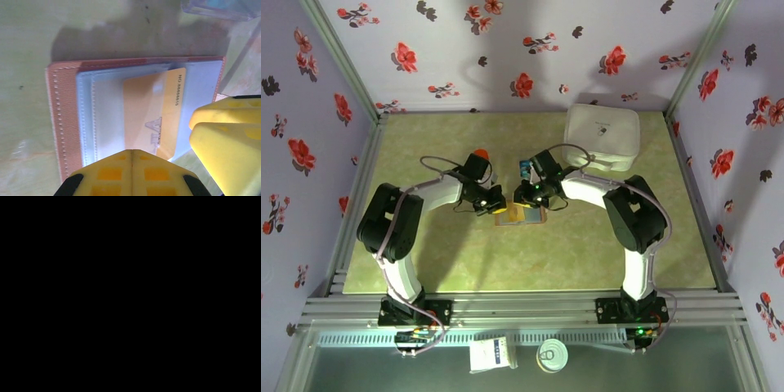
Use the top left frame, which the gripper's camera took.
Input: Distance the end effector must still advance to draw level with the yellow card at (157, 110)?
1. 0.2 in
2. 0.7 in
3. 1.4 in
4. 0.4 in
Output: 3
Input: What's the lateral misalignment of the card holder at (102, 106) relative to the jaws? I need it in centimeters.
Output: 1.8 cm to the left
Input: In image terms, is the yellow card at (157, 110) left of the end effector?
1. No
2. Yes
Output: 1
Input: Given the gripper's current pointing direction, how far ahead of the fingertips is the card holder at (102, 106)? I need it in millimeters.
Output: 12 mm
